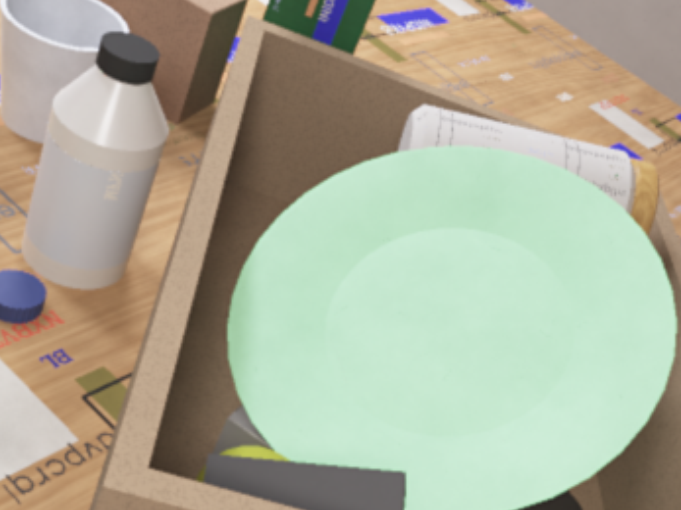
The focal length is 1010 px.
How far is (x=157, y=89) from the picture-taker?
2.463 feet

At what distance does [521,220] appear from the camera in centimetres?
55.0

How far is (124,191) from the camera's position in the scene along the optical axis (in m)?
0.55

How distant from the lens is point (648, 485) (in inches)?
21.76

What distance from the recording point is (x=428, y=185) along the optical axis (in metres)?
0.57

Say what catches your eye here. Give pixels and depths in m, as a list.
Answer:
- box (171,18): 0.721 m
- cap (14,297): 0.544 m
- cup (42,59): 0.634 m
- plate (454,328): 0.518 m

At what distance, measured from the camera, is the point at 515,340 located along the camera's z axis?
1.669 feet
